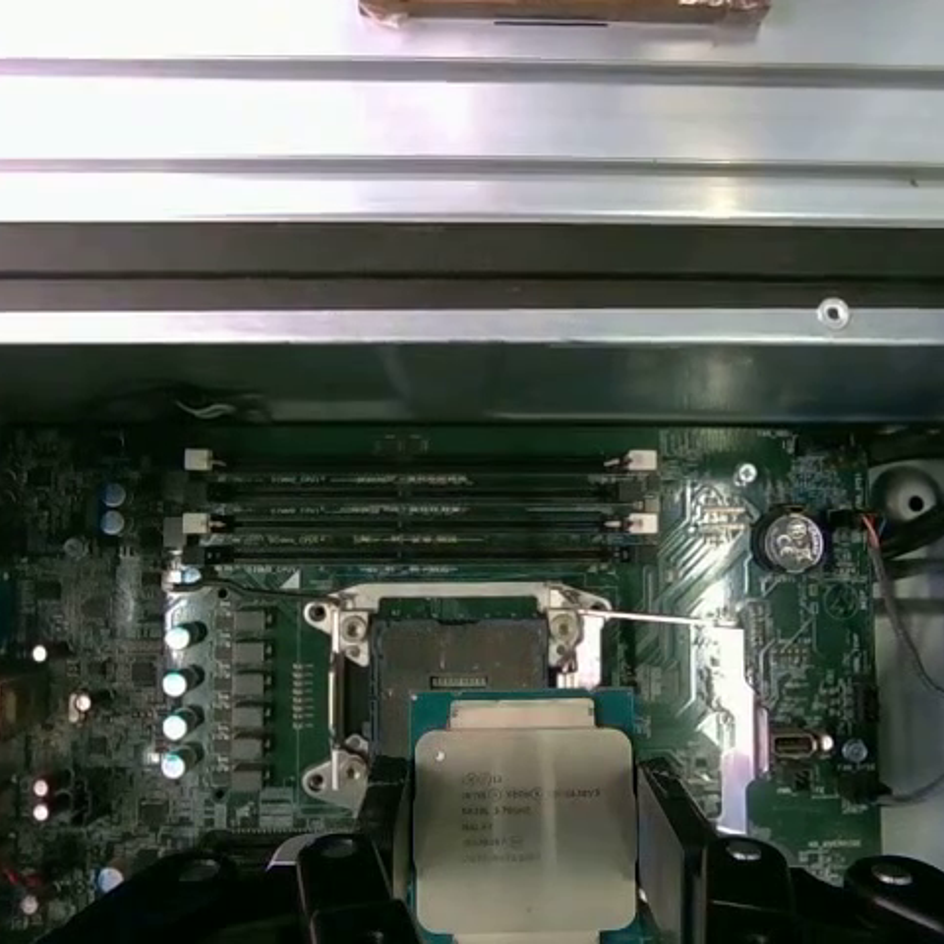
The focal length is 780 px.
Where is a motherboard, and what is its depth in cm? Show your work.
Position in the image: (223, 604)
Edges: (1, 684), (871, 641)
Span in the image = √((871 - 1)² + (684 - 641)²) = 871 px
Real span ≈ 28.3 cm
Depth = focal length · real span / span in the image = 780 · 28.3 / 871 = 25.3 cm
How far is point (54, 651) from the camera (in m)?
0.252
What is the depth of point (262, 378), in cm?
21.5
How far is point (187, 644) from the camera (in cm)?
25.1
